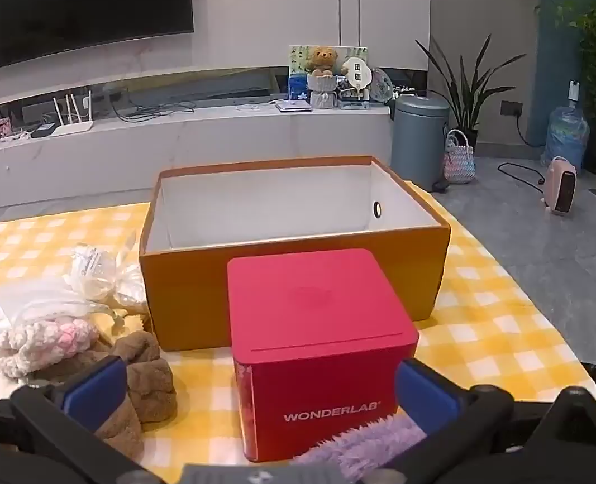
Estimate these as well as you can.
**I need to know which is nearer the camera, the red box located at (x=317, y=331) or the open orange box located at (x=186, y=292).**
red box

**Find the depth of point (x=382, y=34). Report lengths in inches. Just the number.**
74.0

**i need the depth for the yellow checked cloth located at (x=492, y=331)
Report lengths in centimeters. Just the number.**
43.6

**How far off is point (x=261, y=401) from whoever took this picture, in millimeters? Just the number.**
257

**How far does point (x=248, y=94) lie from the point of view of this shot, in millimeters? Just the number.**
1956

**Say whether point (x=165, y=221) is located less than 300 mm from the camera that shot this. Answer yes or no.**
no

